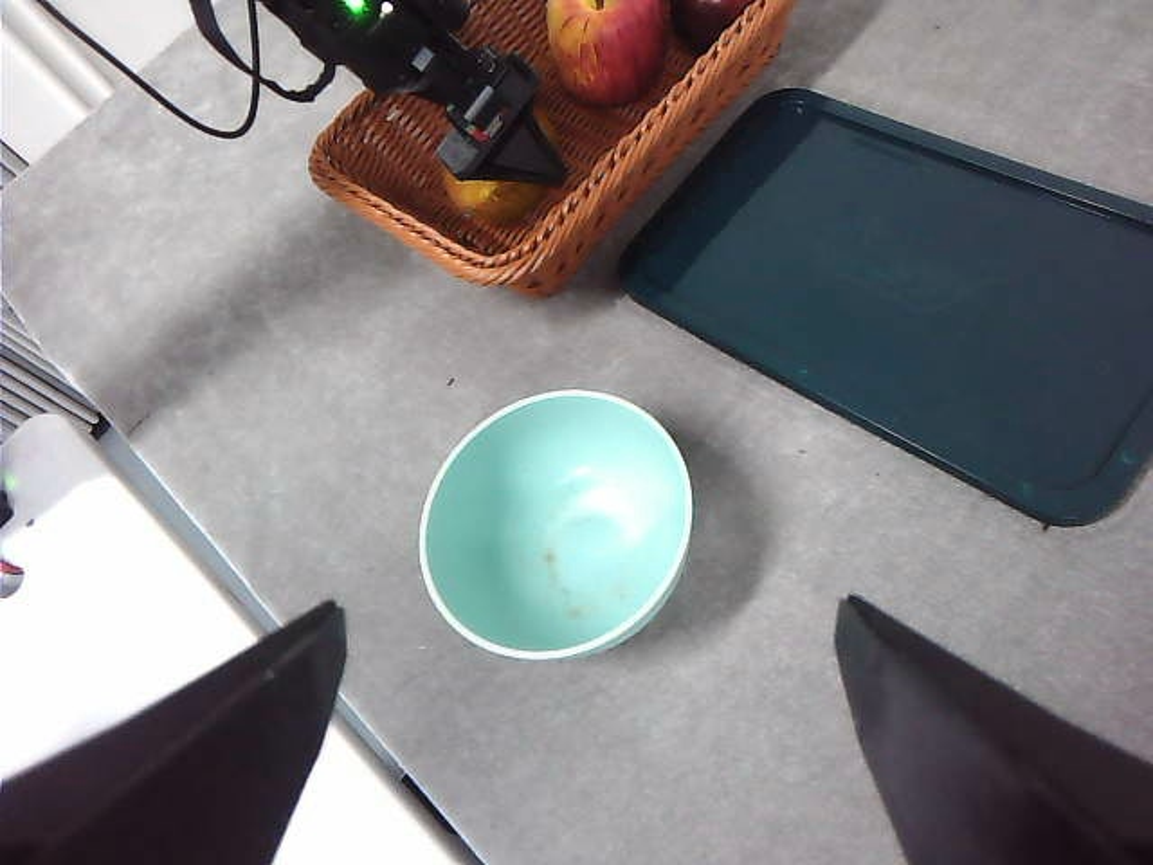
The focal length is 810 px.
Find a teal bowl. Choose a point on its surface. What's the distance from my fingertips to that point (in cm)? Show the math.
Where the fingertips would meet: at (597, 625), depth ≈ 12.3 cm
Teal bowl: at (559, 512), depth ≈ 39.9 cm
Ahead = object depth - fingertip depth = 39.9 - 12.3 = 27.6 cm
Right of the fingertips ≈ -1.6 cm
Down from the fingertips ≈ 1.1 cm
Distance = sqrt(ahead^2 + right^2 + down^2) = sqrt(27.6^2 + (-1.6)^2 + 1.1^2) = 27.7 cm
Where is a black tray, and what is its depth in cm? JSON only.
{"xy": [950, 292], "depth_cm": 39.2}
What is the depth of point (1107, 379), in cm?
35.2
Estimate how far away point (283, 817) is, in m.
0.103
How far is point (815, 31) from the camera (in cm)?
50.1
